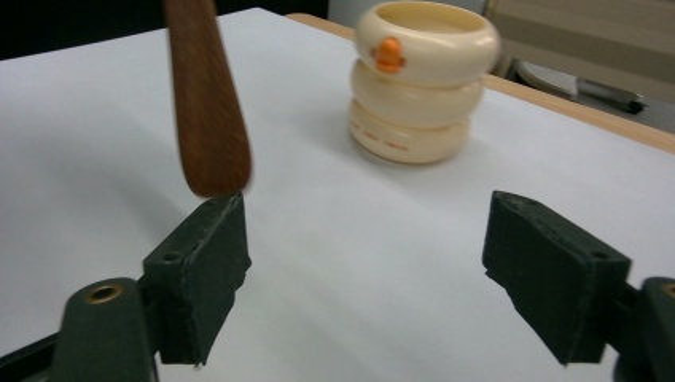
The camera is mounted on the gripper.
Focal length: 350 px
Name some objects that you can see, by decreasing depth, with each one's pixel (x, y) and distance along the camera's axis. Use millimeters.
1. cream plastic ring: [392, 142], 260 mm
2. cream plastic ring: [421, 107], 240 mm
3. cream plastic ring: [411, 42], 215 mm

